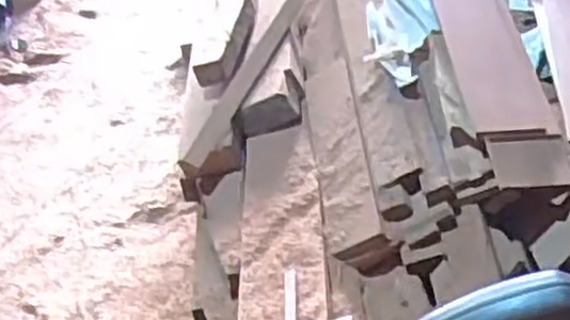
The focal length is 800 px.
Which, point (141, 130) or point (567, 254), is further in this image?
point (141, 130)

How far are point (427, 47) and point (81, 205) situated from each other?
3.265 ft

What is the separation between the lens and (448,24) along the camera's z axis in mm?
1604

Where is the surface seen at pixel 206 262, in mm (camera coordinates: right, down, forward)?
(-148, 195, 1525)

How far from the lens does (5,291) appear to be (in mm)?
1832

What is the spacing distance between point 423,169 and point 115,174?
1008 millimetres

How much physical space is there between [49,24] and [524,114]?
1894mm

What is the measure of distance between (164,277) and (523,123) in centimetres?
85.5

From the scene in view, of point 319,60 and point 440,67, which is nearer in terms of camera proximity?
point 440,67

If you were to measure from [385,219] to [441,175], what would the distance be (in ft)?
0.421

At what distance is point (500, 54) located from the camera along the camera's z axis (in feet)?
5.123

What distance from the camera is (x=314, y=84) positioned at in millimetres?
1723

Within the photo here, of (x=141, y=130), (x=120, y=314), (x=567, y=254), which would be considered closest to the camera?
(x=567, y=254)

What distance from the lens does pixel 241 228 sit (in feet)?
4.932

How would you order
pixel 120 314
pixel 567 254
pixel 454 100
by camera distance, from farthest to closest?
pixel 120 314
pixel 454 100
pixel 567 254

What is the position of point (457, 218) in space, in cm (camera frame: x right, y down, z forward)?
(30.8, 10.4, 142.7)

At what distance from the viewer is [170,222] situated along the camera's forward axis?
1.937 meters

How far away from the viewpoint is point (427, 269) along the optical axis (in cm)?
144.2

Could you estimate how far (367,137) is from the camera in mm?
1559

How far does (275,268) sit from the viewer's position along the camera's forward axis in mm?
1378

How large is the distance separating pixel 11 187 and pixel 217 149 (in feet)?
2.674

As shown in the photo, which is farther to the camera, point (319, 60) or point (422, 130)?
point (319, 60)

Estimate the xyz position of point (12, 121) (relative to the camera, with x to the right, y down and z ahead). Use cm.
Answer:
(-80.0, -11.4, 240.3)
